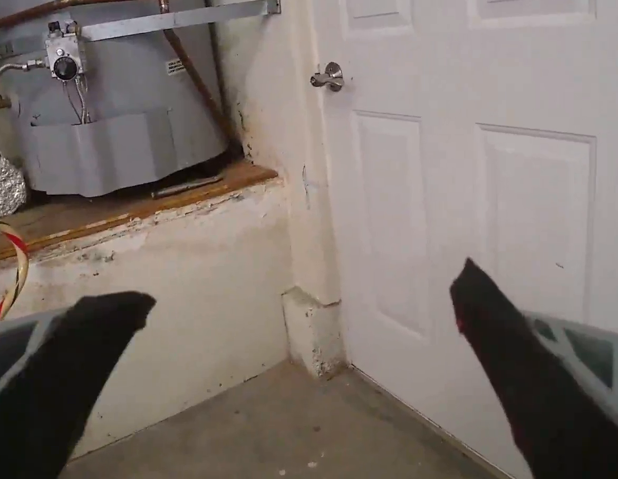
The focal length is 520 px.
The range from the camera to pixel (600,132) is 70.1 cm.
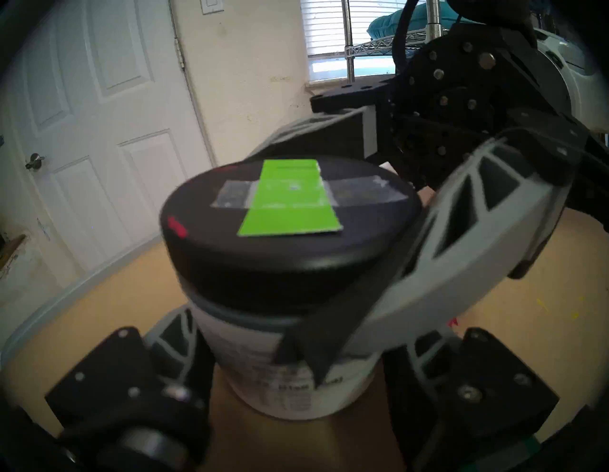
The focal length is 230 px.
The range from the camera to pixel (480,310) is 11.1 cm.
